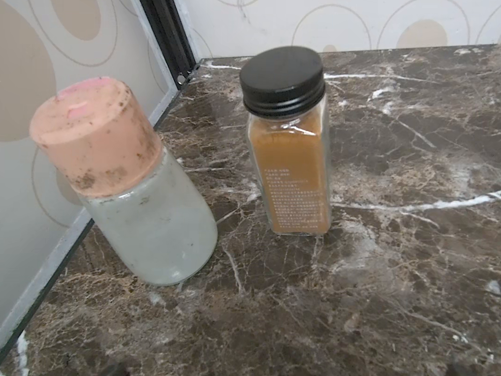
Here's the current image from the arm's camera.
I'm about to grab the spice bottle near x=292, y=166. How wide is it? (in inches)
About 1.6 inches

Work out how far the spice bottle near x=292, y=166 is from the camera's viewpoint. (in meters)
About 0.171 meters

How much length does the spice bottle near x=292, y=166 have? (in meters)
About 0.107 meters

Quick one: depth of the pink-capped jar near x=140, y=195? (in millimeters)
About 162 millimeters

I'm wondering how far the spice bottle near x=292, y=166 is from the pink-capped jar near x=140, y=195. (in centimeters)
About 8.0 centimeters

